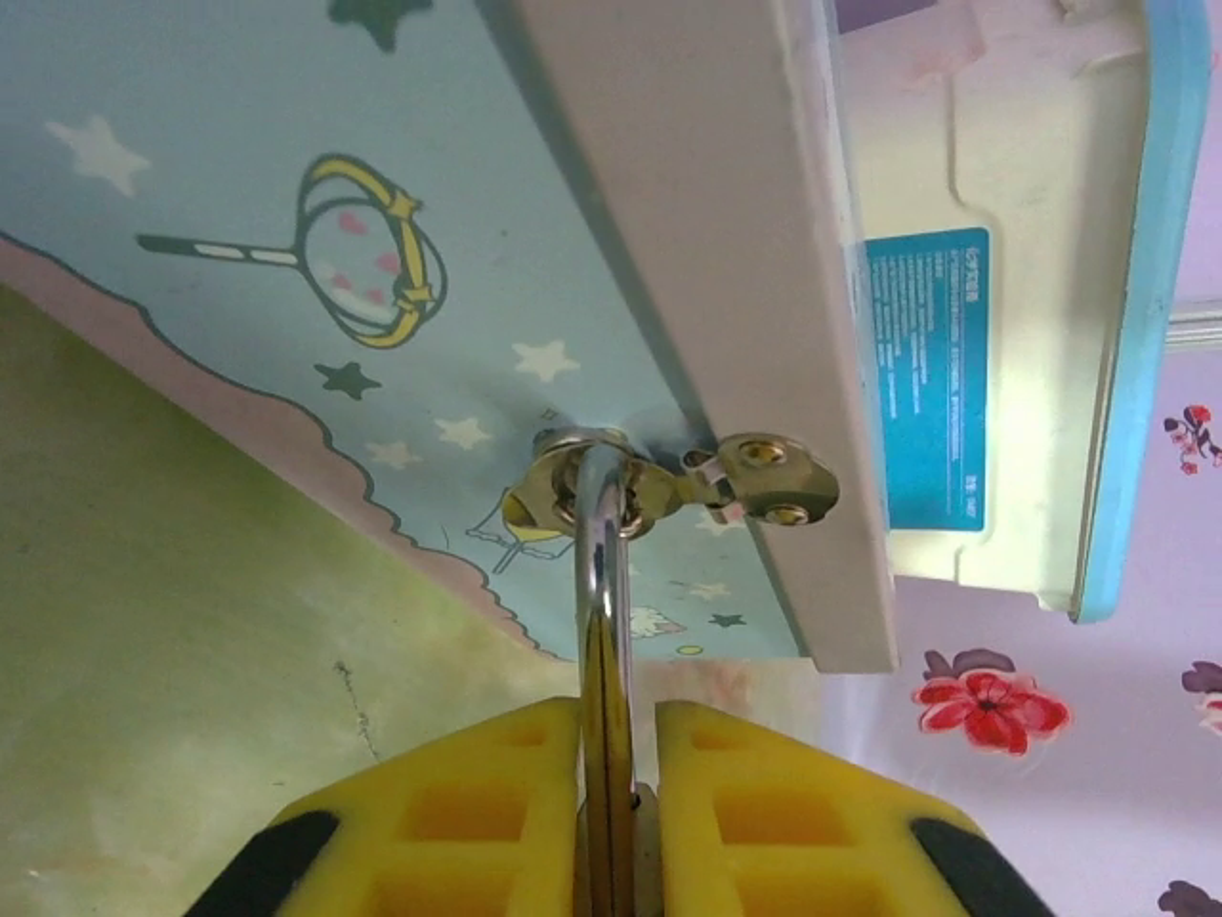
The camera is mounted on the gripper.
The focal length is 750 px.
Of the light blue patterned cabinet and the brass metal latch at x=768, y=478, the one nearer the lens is the light blue patterned cabinet.
